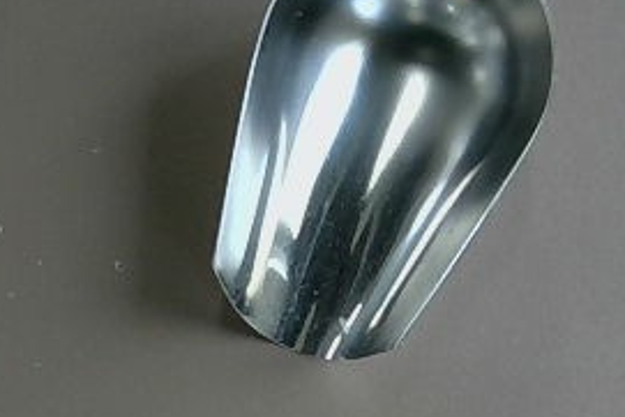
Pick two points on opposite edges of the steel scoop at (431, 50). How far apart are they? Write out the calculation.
Actual span ≈ 9.5 cm
Edges: (274, 4), (550, 85)
Span in the image = √((550 - 274)² + (85 - 4)²) = 288 px
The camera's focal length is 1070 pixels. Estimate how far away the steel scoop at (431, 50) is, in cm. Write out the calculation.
Distance = focal length · actual span / span in the image = 1070 · 9.5 / 288 = 35.3 cm
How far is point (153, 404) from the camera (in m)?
0.372
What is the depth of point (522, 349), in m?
0.377
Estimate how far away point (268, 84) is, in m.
0.356
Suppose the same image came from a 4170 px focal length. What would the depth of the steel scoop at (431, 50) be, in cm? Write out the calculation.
Distance = focal length · actual span / span in the image = 4170 · 9.5 / 288 = 137.6 cm
